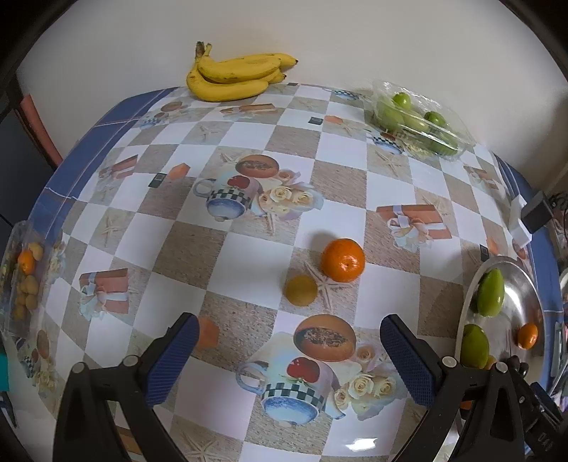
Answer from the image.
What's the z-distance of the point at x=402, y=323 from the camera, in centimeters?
9.3 centimeters
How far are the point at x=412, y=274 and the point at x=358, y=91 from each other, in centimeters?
39.7 centimeters
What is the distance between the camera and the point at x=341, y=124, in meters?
0.292 meters
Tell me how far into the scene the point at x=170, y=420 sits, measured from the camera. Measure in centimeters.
12.9 centimeters
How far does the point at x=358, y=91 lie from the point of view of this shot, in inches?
14.1 inches
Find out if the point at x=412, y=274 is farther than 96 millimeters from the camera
Yes
